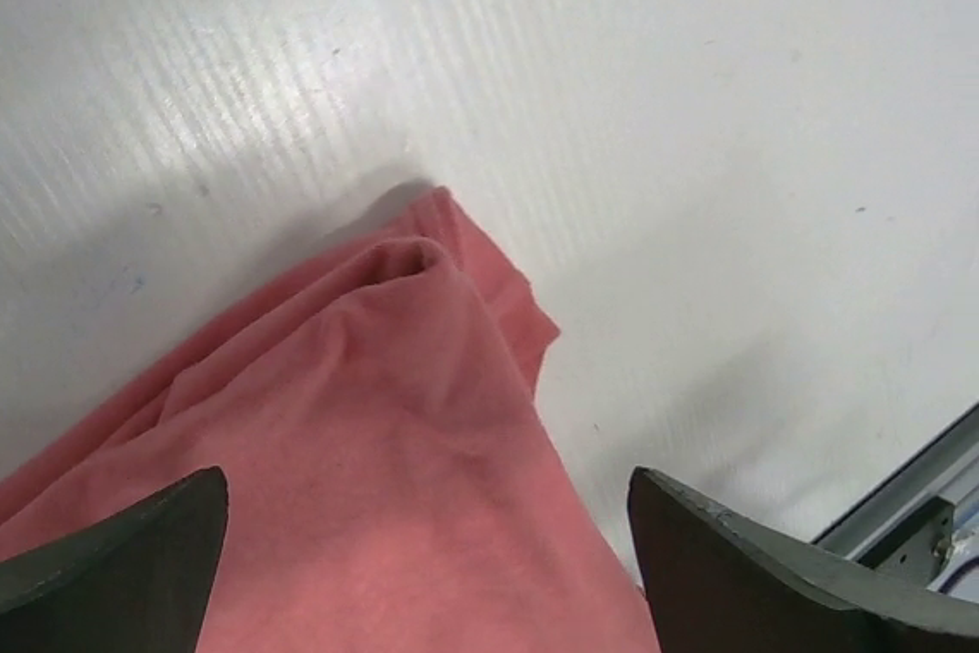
**distance from fingertips to the cloth at 426,634? Give it in cm. Roughly is fine. Leave out the unit.**
10

